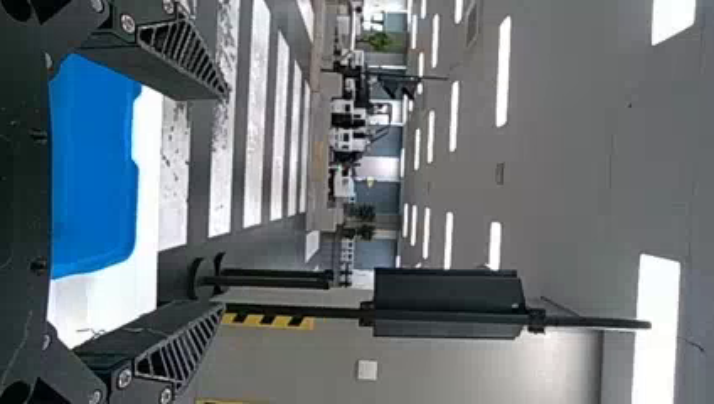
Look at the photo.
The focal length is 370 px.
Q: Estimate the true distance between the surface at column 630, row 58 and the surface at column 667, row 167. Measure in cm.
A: Around 80.5 centimetres.
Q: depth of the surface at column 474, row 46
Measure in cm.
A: Around 575.9 centimetres.
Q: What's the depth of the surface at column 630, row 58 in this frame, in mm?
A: Around 2280 millimetres.
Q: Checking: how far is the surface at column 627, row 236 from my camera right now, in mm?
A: Around 2215 millimetres.
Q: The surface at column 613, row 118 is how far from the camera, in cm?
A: Around 240.4 centimetres.
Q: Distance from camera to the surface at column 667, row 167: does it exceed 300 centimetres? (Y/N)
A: N.
